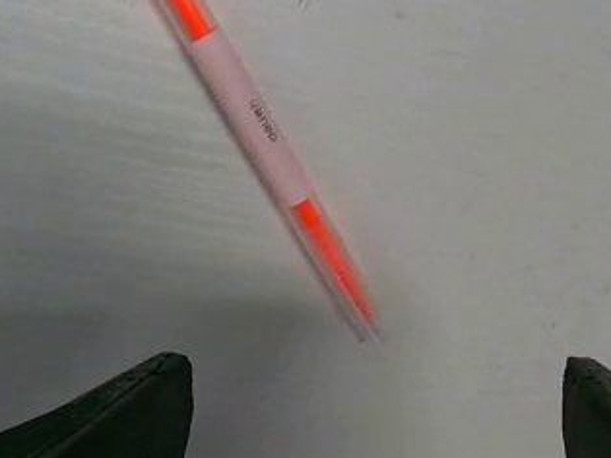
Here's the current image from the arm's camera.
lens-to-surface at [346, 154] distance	21.7 cm
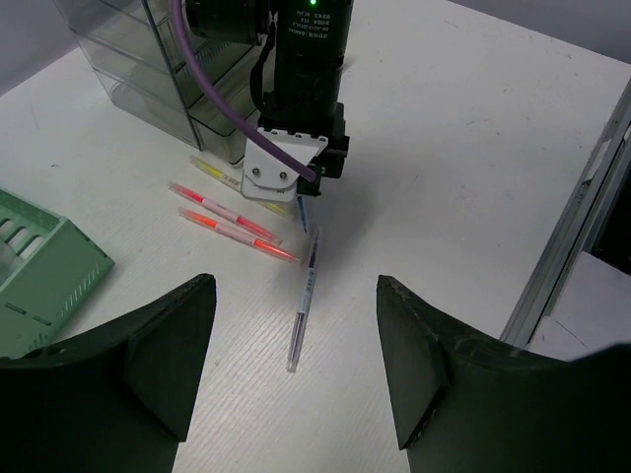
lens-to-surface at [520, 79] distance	53.2 cm
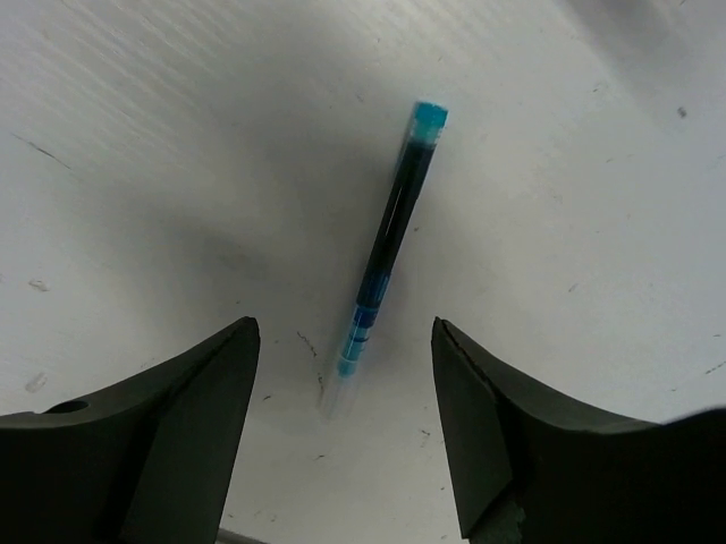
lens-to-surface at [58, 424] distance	5.8 cm
